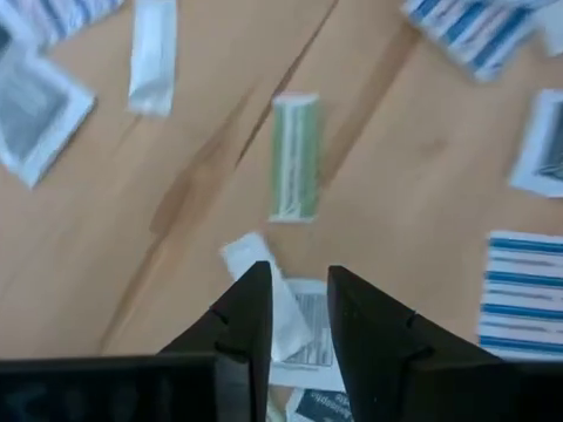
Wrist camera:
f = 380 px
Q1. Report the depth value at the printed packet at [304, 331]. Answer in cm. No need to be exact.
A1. About 19 cm.

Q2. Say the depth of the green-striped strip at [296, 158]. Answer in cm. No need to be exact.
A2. About 19 cm.

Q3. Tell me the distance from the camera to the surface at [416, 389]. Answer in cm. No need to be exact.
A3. About 6 cm.

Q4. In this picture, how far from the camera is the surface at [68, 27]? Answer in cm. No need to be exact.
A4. About 19 cm.

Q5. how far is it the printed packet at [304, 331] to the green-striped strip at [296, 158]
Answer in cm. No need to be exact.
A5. About 9 cm.

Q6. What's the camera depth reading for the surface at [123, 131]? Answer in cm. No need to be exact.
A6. About 19 cm.

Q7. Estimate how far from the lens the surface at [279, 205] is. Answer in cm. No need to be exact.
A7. About 19 cm.

